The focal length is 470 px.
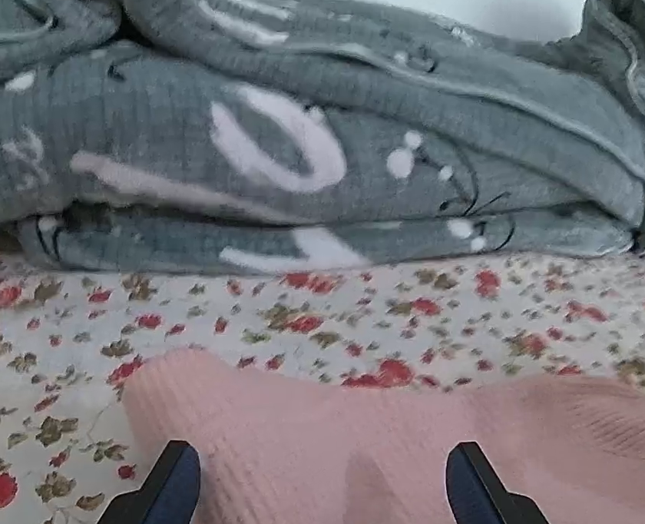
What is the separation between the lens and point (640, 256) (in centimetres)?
48.8

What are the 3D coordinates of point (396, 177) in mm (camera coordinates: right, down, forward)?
(52, -61, 332)

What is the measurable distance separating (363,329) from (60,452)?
177 mm

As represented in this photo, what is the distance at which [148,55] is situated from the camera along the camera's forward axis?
0.275 meters

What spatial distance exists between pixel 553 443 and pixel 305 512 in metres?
0.101

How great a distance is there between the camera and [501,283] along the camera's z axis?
1.139ft

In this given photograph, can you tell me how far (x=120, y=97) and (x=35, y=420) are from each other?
0.582 feet

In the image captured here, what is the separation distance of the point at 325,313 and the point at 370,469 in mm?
150

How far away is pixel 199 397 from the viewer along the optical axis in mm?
144

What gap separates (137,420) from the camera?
14.4 cm

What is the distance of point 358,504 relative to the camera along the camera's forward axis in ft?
0.401

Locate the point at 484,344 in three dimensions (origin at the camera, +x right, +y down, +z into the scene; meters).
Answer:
(0.100, 0.049, 0.277)

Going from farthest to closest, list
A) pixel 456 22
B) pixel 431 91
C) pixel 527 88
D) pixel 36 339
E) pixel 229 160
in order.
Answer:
1. pixel 456 22
2. pixel 527 88
3. pixel 431 91
4. pixel 229 160
5. pixel 36 339

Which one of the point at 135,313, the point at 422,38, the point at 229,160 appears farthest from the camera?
the point at 422,38

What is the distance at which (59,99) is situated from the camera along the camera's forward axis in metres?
0.229

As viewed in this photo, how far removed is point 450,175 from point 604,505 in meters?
0.266

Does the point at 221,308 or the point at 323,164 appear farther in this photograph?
the point at 323,164

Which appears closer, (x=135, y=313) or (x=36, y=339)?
(x=36, y=339)

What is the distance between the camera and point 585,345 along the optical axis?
28.9 cm

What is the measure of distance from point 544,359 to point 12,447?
0.294 meters

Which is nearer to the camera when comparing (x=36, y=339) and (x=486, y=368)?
(x=36, y=339)

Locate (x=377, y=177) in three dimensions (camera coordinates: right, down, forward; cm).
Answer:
(3.8, -5.9, 32.4)

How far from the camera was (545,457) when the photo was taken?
0.489 feet
